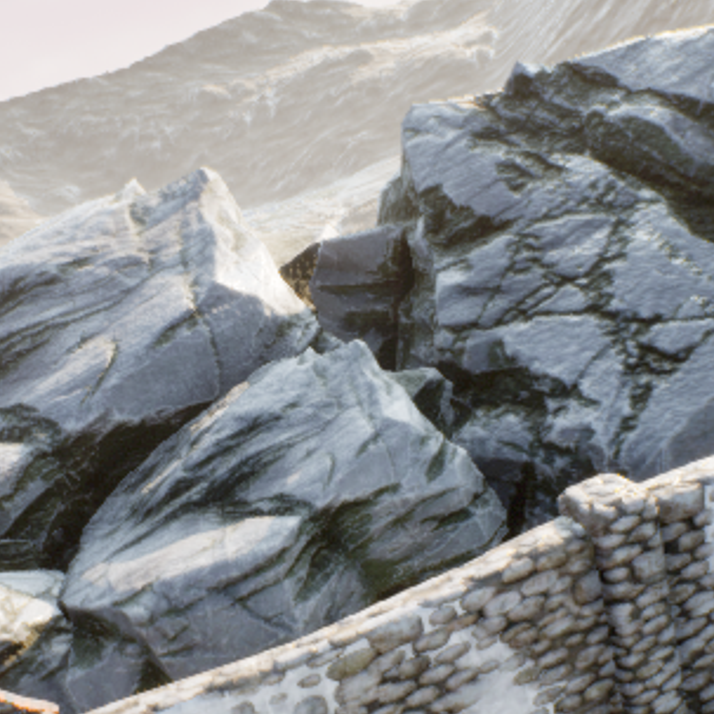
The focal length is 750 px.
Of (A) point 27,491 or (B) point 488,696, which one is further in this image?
(A) point 27,491

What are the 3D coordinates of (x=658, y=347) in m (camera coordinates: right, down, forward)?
(4.40, -0.11, 11.74)

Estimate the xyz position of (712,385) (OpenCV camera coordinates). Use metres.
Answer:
(4.78, 0.42, 10.85)

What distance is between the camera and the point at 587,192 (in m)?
14.6

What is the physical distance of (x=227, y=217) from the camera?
1977cm

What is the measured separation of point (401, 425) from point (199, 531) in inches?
142

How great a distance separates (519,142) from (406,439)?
8261 mm

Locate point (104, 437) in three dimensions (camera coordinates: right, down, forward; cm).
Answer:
(-501, 160, 1433)

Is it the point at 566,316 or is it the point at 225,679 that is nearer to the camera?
the point at 225,679

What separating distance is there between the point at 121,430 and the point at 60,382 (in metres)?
2.12

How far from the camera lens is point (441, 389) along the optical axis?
14.4 m

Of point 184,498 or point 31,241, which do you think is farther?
point 31,241

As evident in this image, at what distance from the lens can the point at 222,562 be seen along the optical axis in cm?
1025

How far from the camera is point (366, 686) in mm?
7132

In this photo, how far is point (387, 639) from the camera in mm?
7112

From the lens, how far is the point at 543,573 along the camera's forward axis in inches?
297

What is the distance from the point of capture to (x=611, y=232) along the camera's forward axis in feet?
44.9

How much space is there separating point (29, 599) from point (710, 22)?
76791 mm

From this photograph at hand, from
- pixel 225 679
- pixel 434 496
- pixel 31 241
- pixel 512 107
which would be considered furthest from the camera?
pixel 31 241

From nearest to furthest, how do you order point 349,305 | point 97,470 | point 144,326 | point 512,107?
point 97,470
point 144,326
point 512,107
point 349,305

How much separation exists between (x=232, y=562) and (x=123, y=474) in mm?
5806

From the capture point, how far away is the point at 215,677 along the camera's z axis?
680cm

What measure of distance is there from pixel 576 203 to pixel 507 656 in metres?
9.39
